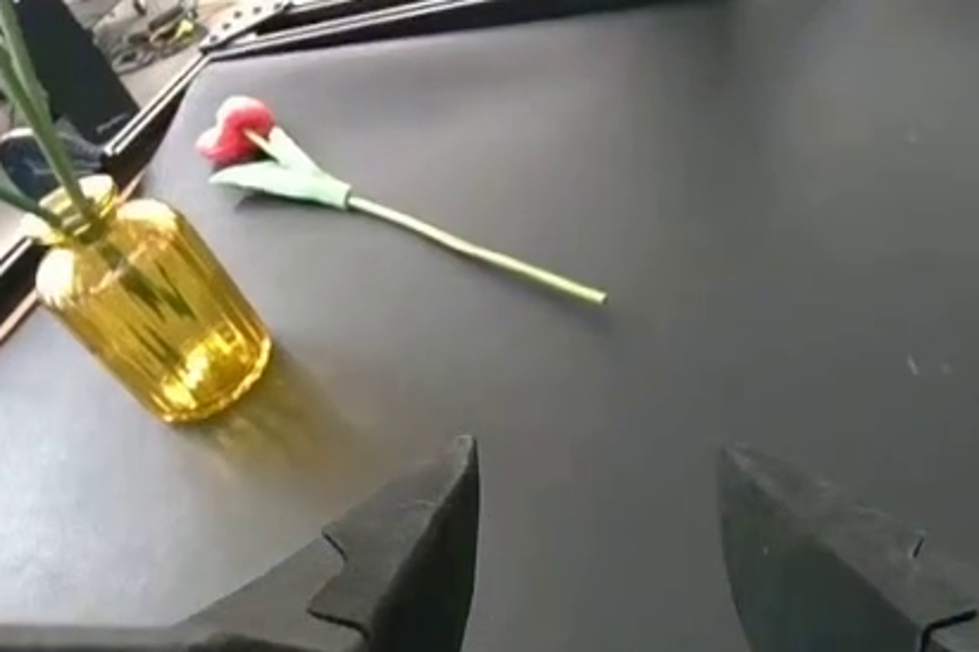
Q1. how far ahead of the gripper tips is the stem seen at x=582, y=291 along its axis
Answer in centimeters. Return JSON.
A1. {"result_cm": 19.7}

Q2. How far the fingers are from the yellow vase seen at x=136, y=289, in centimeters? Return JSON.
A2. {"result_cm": 24.3}

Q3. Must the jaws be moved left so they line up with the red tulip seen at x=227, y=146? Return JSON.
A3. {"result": true}

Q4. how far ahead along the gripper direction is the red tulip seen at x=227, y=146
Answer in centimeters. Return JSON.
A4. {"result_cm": 38.2}

